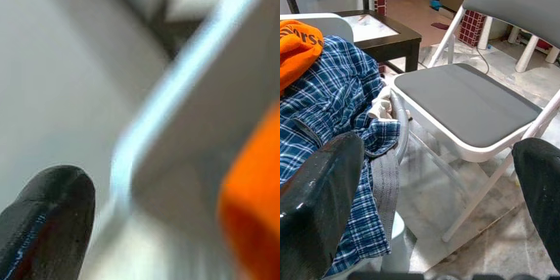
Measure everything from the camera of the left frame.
**Point <261, 277> is how far from the camera? (in inches)**
3.9 in.

**Using depth, how far is point <11, 247> from point <23, 222>? (in inches)**
0.2 in.

**Find the distance between point <261, 277> and point <27, 206>. (in inches)**
2.4 in.

**Compare the depth of point <172, 3> and point <23, 222>. Which is farther?**
Point <172, 3>.

**camera to point <27, 206> distance pls
(in inches)**
3.0 in.

**Is the separation between point <20, 200> and the camera under 5 in? True or false?**
True.

